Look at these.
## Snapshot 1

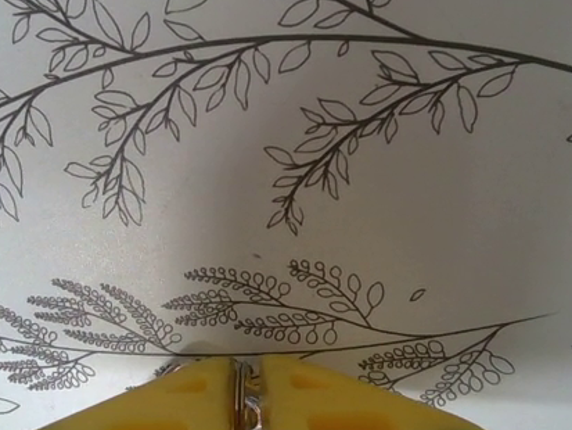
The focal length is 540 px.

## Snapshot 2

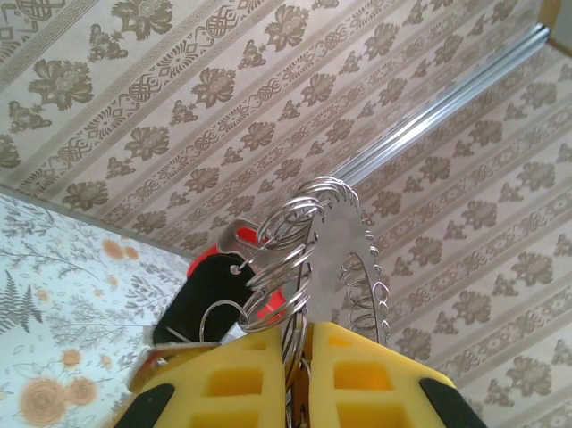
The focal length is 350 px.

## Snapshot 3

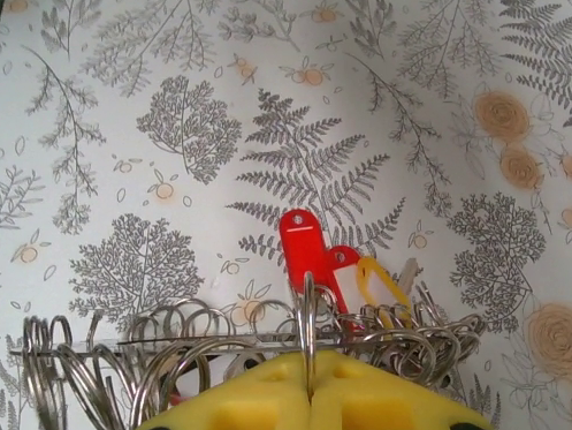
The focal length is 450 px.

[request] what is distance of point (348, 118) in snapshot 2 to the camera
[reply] Approximately 0.733 m.
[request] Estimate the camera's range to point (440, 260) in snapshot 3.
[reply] 0.248 m.
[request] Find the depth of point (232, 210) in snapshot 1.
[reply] That's 0.089 m.
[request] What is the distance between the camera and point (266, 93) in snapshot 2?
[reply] 0.580 m or so.
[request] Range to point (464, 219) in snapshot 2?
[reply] Close to 0.743 m.
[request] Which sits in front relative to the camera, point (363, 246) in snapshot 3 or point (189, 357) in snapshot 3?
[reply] Point (189, 357) in snapshot 3 is nearer the lens.
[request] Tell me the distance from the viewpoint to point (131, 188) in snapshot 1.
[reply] Its depth is about 0.089 m.
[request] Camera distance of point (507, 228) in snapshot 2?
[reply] The camera is 0.705 m from point (507, 228) in snapshot 2.
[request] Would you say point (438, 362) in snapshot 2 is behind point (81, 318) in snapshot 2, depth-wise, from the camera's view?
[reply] yes
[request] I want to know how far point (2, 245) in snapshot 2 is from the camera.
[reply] Somewhere near 0.398 m.
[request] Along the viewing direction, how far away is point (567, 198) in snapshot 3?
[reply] Somewhere near 0.274 m.
